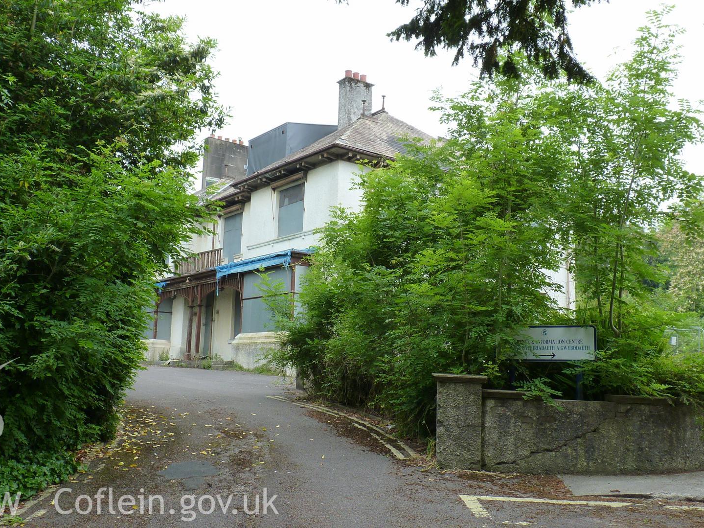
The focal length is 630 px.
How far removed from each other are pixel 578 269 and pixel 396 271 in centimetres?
257

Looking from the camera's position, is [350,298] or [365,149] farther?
[365,149]

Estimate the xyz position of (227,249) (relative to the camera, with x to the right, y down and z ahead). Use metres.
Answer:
(-5.60, -0.64, 28.52)

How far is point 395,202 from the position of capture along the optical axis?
1028cm

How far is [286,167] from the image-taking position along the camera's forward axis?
77.8 ft

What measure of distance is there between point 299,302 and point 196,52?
20.8 ft

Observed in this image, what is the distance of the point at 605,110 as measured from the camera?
7.96 meters

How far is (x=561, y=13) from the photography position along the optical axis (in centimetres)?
546

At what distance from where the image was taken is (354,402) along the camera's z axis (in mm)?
13056

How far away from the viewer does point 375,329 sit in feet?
33.2

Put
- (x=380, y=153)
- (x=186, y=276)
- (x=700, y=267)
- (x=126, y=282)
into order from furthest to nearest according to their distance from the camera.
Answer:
(x=700, y=267) > (x=186, y=276) > (x=380, y=153) > (x=126, y=282)

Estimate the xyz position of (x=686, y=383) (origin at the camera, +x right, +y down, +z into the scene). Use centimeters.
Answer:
(413, 148, 789)

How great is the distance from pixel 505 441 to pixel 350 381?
5.50m

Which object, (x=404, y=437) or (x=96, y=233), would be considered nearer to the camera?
(x=96, y=233)

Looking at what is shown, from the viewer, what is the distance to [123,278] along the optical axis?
774 cm

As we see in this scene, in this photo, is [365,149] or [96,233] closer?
[96,233]

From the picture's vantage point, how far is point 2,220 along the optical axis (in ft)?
19.6

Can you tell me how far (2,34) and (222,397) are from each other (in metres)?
8.63

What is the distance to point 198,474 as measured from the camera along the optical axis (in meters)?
7.22

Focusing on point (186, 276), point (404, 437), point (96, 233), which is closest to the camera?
point (96, 233)

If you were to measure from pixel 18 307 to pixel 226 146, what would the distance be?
30.5 meters

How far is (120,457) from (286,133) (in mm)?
20763

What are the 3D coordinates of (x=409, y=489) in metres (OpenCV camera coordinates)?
(0.62, 2.43, 6.87)
